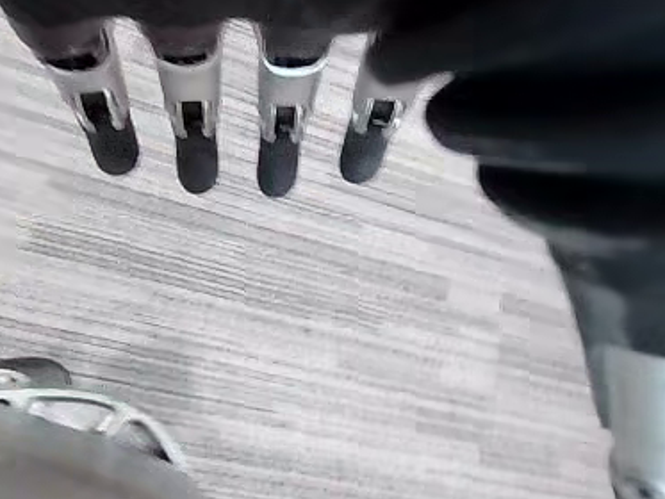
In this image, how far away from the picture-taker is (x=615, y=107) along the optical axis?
0.217 ft

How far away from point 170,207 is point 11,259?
17.1 cm

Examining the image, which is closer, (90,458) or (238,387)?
(90,458)

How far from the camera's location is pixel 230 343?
1.919 ft

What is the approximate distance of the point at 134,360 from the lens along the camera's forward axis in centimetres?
53.8

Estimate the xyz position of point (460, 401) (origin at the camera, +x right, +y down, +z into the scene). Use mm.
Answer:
(161, 193, 691)

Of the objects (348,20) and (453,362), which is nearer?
(348,20)

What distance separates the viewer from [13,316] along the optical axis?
500 mm

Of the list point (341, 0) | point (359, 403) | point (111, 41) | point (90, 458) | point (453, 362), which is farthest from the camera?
point (453, 362)

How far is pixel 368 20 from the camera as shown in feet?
0.25

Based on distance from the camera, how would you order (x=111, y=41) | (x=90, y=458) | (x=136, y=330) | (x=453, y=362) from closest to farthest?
(x=111, y=41) → (x=90, y=458) → (x=136, y=330) → (x=453, y=362)

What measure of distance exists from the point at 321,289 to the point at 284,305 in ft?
0.17

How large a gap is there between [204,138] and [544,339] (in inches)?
27.82

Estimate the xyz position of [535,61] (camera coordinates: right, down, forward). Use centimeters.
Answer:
(2.2, -2.1, 6.8)

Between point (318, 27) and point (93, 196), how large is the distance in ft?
1.75

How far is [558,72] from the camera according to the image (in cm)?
6.9

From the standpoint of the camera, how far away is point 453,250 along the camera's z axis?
727 mm

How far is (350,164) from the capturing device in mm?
157

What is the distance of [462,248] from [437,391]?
18.7 cm

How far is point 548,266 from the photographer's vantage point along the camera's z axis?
0.78 metres

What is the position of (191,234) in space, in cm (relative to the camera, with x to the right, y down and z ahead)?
(-15.6, -1.7, 59.2)

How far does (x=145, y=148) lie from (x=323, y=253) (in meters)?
0.23

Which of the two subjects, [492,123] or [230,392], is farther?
[230,392]
